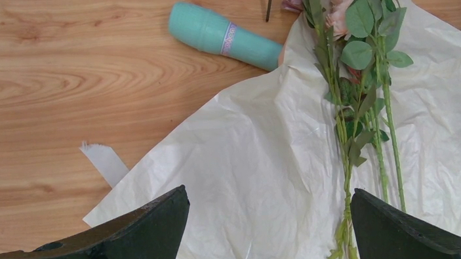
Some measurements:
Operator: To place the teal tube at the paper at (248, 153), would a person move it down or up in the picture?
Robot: down
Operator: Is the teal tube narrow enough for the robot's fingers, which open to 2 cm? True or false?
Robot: false
